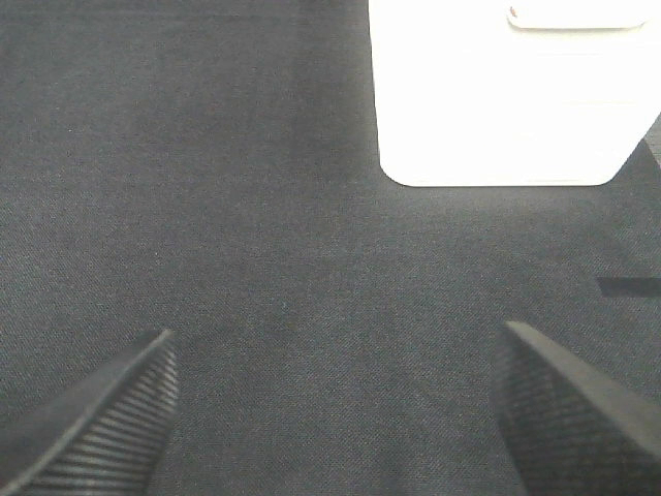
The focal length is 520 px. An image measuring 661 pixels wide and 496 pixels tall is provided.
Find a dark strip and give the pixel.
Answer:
[629,285]

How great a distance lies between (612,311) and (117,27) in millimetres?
635

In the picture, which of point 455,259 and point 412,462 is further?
point 455,259

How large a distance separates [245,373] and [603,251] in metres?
0.312

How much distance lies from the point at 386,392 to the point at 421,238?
0.143 meters

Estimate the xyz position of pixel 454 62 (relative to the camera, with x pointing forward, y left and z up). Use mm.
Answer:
(362, -87, 117)

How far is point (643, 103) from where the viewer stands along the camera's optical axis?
0.389 m

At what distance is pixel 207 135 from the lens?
531 mm

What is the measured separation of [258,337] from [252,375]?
30 millimetres

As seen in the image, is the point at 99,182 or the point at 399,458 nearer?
the point at 399,458

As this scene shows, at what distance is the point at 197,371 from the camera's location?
0.373m

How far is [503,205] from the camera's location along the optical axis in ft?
1.556

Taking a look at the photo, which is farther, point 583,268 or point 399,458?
point 583,268

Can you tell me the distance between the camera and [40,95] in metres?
0.569

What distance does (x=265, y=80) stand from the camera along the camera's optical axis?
0.592m

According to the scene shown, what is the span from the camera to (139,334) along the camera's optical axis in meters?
0.391

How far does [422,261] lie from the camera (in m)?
0.434

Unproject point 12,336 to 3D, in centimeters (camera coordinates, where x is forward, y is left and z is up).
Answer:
(39.0, 23.7, -7.9)
